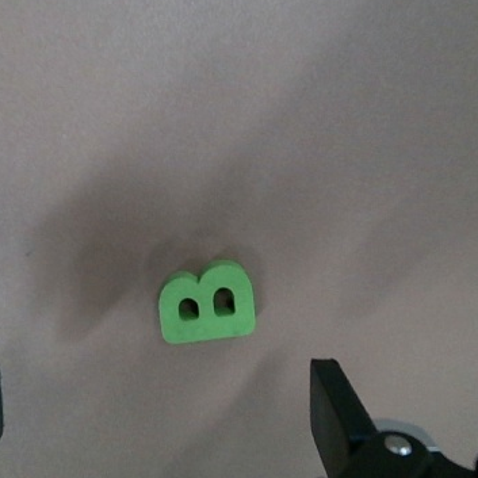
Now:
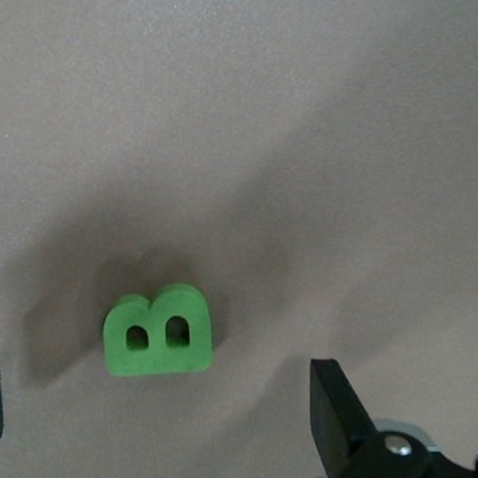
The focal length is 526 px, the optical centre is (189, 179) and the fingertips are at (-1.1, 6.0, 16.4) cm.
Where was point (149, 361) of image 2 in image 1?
[200, 329]
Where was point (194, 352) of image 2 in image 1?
[239, 319]
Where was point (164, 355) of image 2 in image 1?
[213, 323]
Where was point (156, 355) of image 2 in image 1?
[206, 323]
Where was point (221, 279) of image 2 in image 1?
[250, 251]
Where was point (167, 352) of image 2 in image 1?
[215, 320]
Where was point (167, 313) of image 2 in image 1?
[214, 286]
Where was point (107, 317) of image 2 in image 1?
[161, 292]
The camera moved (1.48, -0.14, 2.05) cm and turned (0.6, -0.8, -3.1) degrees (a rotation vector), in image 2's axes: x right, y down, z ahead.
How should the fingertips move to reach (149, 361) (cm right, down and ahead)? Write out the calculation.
Match in image 1: (200, 329)
Lens distortion: small
Corrected for the turn = (200, 329) rotated by (-0.6, 0.8, 3.1) degrees = (199, 336)
Parallax in x = 199 - 149 = 50 px
Pixels from centre = 199 - 189 = 10 px
Depth = (focal length × move right - pixels from centre × move ahead) / parallax = (526 × 1.48 - 10 × 2.05) / 50 = (778.48 - 20.5) / 50 = 757.98 / 50 = 15.2 cm
Right of the camera = (x - centre x) × depth / focal length = (149 - 189) × 15.2 / 526 = -1.2 cm
Down from the camera = (y - centre y) × depth / focal length = (361 - 179) × 15.2 / 526 = 5.3 cm
From the fingertips = (right, down, depth) - fingertips = (-1.2, 5.3, 15.2) - (-1.1, 6.0, 16.4) = (-0.1, -0.7, -1.2) cm
Is that point where the fingertips would close? yes
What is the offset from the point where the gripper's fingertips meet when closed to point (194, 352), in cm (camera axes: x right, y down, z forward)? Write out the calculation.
Match in image 1: (239, 319)
Lens distortion: small
Corrected for the turn = (239, 319) rotated by (-0.6, 0.8, 3.1) degrees = (239, 328)
Parallax in x = 239 - 194 = 45 px
Pixels from centre = 239 - 189 = 50 px
Depth = (focal length × move right - pixels from centre × move ahead) / parallax = (526 × 1.48 - 50 × 2.05) / 45 = (778.48 - 102.5) / 45 = 675.98 / 45 = 15.0 cm
Right of the camera = (x - centre x) × depth / focal length = (194 - 189) × 15.0 / 526 = 0.1 cm
Down from the camera = (y - centre y) × depth / focal length = (352 - 179) × 15.0 / 526 = 4.9 cm
From the fingertips = (right, down, depth) - fingertips = (0.1, 4.9, 15.0) - (-1.1, 6.0, 16.4) = (1.2, -1.1, -1.4) cm
Is that point where the fingertips would close? maybe
